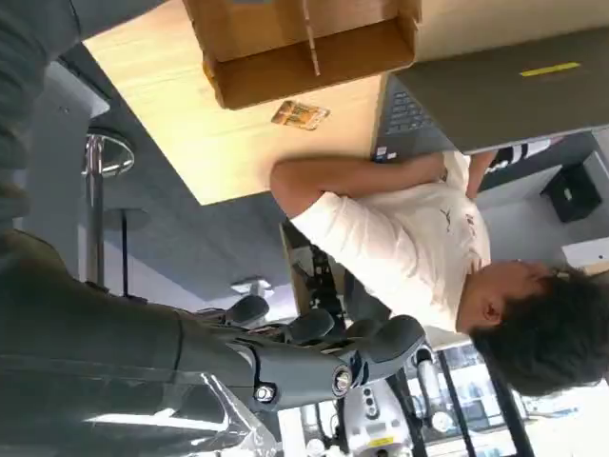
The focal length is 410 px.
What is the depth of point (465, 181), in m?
0.895
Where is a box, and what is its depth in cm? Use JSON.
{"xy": [285, 48], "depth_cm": 41.9}
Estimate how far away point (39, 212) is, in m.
1.215
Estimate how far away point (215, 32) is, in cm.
39.7
